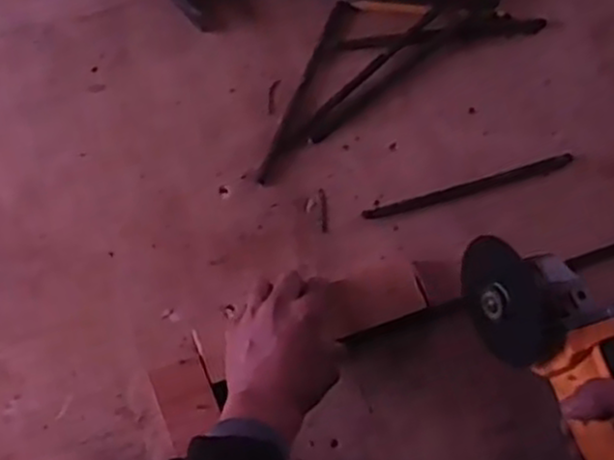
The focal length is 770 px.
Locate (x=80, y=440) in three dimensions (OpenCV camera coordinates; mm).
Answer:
(-196, 182, 641)

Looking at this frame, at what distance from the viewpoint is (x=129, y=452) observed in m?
0.647

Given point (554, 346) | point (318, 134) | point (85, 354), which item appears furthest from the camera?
point (318, 134)

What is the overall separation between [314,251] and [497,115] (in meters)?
0.215

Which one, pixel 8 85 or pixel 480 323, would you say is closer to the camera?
pixel 480 323

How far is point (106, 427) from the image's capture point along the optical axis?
2.125ft

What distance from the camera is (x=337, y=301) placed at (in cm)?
67.0

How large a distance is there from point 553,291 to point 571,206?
0.593 feet

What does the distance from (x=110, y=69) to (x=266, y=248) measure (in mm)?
228

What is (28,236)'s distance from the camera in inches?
26.73

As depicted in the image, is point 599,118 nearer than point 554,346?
No

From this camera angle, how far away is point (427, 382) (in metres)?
0.707

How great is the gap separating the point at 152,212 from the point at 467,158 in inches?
11.63

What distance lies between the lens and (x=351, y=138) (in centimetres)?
73.6

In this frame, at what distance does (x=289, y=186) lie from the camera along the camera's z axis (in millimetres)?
718

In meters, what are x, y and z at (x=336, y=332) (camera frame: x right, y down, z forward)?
(0.024, 0.090, 0.669)

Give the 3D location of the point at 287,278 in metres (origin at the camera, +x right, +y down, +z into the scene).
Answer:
(-0.017, 0.040, 0.627)

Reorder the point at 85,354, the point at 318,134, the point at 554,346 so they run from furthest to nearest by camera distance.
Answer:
the point at 318,134, the point at 85,354, the point at 554,346

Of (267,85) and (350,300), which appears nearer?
(350,300)

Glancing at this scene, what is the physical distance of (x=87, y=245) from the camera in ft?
2.243

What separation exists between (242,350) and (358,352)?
13.6cm

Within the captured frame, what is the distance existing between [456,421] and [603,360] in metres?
0.166

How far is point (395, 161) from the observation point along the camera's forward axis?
73.6cm
